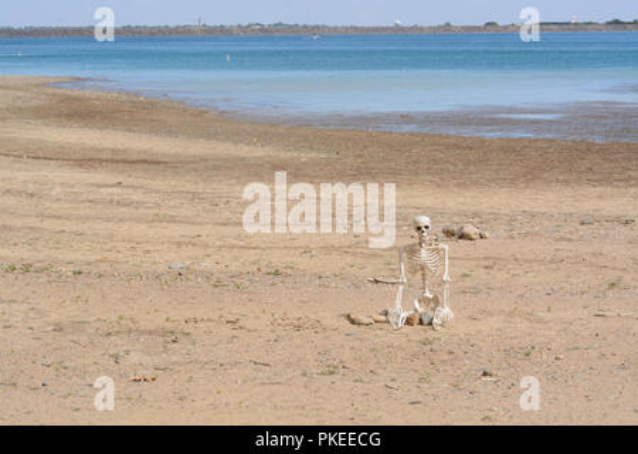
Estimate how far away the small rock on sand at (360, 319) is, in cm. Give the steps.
Edge pixels: (346, 318), (374, 322)
Physical size ≈ 26.5 cm
Apparent size = √((374 - 346)² + (322 - 318)²) = 28 px
Focal length ≈ 2060 px
Depth = focal length · physical size / apparent size = 2060 · 26.5 / 28 = 1949.6 cm
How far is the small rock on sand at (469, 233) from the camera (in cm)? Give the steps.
Edge pixels: (458, 232), (480, 232)
Physical size ≈ 28.4 cm
Apparent size = 480 - 458 = 22 px
Depth = focal length · physical size / apparent size = 2060 · 28.4 / 22 = 2659.3 cm
